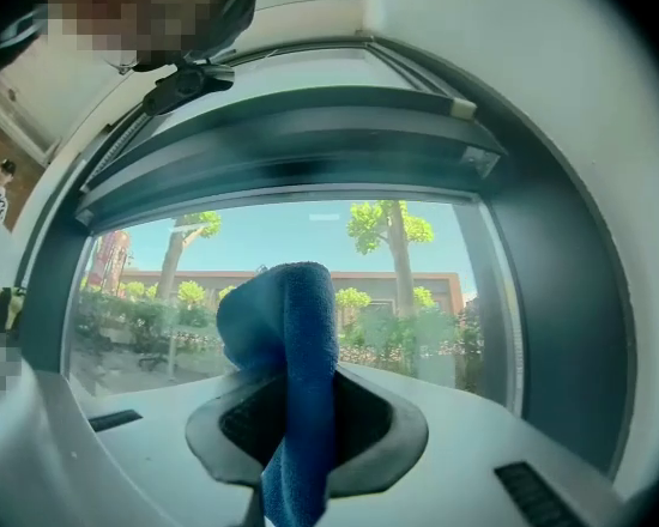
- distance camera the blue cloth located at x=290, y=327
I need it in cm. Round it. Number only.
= 9
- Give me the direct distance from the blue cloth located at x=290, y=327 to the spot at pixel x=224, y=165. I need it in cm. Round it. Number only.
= 23
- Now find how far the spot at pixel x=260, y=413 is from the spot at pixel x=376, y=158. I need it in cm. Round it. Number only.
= 25
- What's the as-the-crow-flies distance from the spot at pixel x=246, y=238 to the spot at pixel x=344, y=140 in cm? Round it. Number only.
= 18
